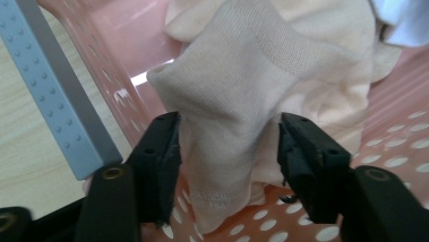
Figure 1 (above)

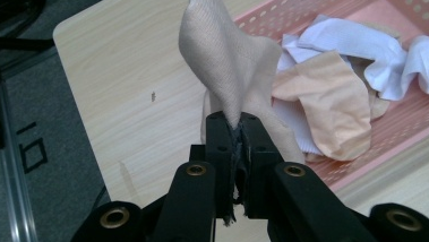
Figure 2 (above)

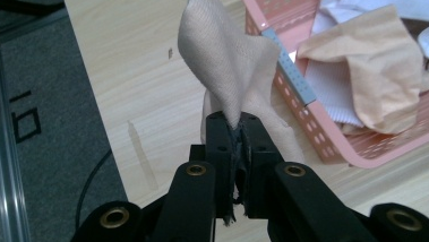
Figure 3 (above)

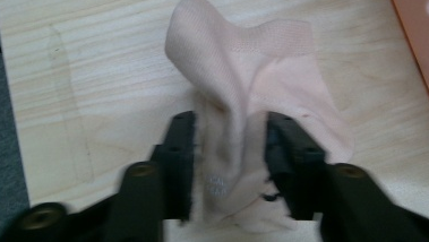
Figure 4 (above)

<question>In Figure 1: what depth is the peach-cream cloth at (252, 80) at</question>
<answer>0.099 metres</answer>
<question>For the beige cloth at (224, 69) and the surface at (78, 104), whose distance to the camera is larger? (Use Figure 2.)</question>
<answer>the surface at (78, 104)</answer>
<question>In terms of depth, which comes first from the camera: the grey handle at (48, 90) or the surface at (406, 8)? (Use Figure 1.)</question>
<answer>the grey handle at (48, 90)</answer>
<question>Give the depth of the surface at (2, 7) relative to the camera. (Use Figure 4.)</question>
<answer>0.137 metres</answer>
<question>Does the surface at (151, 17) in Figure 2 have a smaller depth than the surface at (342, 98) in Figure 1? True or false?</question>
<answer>false</answer>
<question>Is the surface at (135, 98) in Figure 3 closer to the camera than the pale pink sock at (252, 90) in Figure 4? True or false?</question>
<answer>false</answer>
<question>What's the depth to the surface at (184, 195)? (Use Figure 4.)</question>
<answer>0.074 metres</answer>
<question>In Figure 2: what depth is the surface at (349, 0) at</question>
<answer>0.364 metres</answer>
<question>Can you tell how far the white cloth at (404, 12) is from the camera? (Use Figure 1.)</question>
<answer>0.143 metres</answer>
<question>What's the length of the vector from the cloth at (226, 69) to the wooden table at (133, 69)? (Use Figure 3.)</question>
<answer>0.246 metres</answer>
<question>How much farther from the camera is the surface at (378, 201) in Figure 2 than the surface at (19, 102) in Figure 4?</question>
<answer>0.158 metres</answer>
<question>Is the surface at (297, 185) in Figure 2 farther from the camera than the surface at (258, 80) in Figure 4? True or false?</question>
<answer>false</answer>
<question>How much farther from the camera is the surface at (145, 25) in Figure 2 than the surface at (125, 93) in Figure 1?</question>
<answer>0.252 metres</answer>
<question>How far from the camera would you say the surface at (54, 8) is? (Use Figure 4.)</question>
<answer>0.136 metres</answer>
